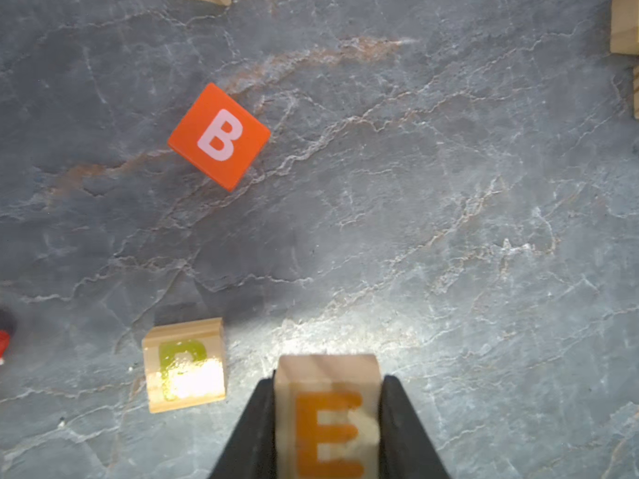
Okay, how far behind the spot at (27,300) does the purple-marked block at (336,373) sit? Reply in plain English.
I can't answer that: there isn't a purple-marked block in the photo.

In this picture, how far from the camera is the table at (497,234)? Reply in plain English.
The table at (497,234) lies at roughly 170 mm from the camera.

